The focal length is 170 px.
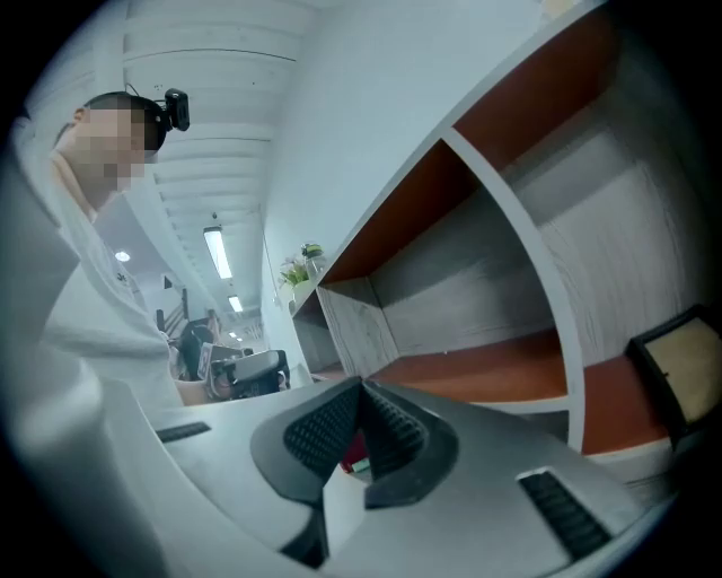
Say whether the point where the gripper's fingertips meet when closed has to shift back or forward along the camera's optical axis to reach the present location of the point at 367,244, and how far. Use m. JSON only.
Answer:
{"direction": "forward", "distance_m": 0.127}

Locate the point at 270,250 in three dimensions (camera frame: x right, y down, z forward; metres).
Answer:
(-0.858, -0.358, 1.447)

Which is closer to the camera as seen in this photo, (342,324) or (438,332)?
(438,332)

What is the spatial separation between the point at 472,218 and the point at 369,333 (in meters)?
0.272

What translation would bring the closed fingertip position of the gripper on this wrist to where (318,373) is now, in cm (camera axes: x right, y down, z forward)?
(-13.0, 21.4, 38.6)

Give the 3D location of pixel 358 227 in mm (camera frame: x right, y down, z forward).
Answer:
(-5, -72, 192)

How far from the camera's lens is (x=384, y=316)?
1.236ft

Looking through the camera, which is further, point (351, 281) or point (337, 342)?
point (351, 281)

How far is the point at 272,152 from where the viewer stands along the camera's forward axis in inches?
42.66

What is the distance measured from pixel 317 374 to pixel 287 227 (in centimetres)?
79.7

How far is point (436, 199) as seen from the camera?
0.180 m

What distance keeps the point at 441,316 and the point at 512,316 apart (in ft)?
0.358

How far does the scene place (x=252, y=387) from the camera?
207 millimetres

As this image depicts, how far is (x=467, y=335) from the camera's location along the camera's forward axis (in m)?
0.230

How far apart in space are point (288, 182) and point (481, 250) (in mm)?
972

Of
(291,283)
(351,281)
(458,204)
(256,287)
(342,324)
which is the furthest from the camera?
(256,287)

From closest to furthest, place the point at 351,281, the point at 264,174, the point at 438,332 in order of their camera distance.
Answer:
1. the point at 438,332
2. the point at 351,281
3. the point at 264,174

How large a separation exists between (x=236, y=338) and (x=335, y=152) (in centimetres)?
489.3

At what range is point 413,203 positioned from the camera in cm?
17.5

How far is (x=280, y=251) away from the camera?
1.094 meters

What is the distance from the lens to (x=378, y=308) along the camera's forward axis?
0.377 meters

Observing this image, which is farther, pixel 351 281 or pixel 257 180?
pixel 257 180

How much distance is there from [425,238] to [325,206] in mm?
380

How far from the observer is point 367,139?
317 millimetres

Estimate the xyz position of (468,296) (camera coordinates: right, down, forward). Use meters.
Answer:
(0.155, 0.012, 0.223)

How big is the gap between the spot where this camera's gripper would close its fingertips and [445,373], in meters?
0.154

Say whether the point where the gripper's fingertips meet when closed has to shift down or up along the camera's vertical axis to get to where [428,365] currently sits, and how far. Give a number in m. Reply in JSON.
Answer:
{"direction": "down", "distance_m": 0.069}
